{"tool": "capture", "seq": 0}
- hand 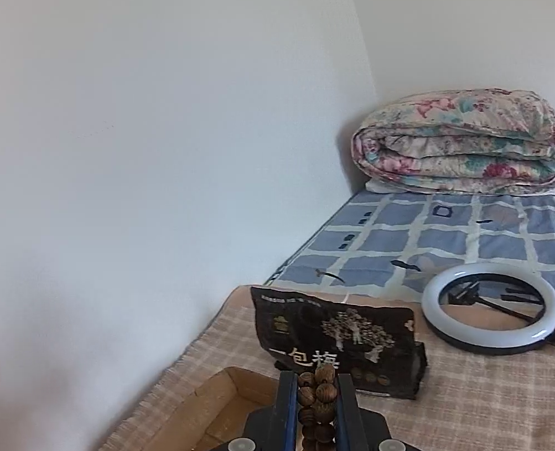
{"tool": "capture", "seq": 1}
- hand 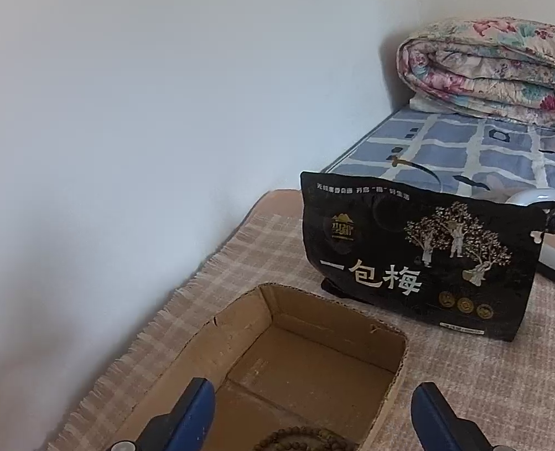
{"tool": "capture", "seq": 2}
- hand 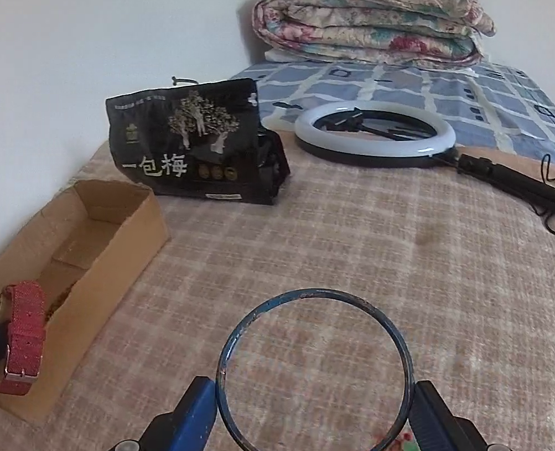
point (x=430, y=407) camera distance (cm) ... 9
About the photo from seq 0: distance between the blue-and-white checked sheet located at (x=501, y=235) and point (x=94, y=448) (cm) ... 98
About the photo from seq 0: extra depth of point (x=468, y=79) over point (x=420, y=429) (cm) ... 87
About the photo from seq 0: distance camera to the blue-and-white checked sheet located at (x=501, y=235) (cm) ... 71
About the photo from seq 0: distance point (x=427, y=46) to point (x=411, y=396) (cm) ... 141
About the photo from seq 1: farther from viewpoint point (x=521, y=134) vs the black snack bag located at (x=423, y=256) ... point (x=521, y=134)
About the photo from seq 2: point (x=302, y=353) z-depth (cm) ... 24
